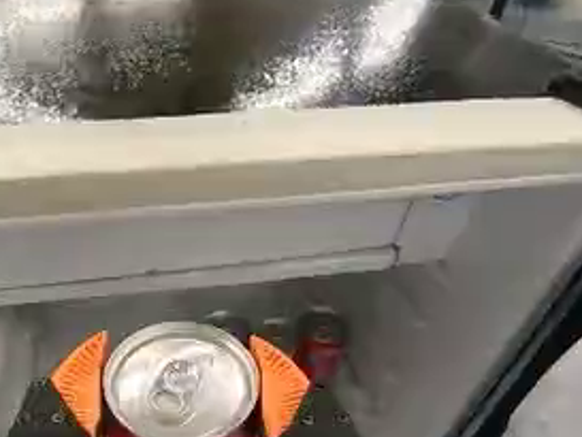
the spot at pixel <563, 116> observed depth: 324mm.
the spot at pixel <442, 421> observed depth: 492mm.
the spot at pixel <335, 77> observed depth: 335mm.
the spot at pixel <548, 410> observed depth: 319mm.
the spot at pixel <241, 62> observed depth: 340mm.
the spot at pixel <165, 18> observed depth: 396mm.
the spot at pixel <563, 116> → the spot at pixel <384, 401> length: 368mm.
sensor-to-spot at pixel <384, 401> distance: 581mm.
